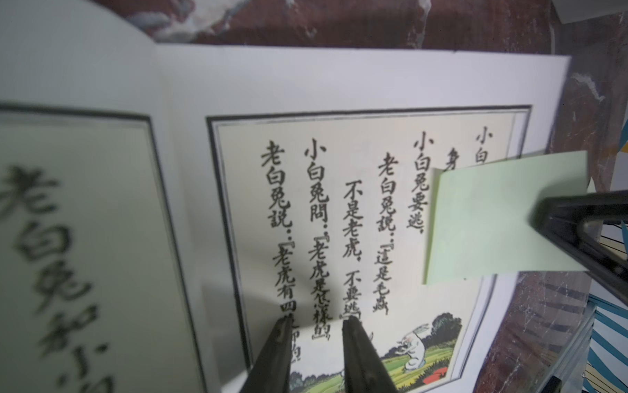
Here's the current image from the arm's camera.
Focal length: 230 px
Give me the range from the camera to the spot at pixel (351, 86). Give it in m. 0.087 m
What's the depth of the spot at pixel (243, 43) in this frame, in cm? 7.4 cm
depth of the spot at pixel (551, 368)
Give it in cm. 35.6 cm
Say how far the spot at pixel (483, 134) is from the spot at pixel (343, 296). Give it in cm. 9.4 cm
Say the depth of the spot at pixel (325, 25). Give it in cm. 8.6 cm
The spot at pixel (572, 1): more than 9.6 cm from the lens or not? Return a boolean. True
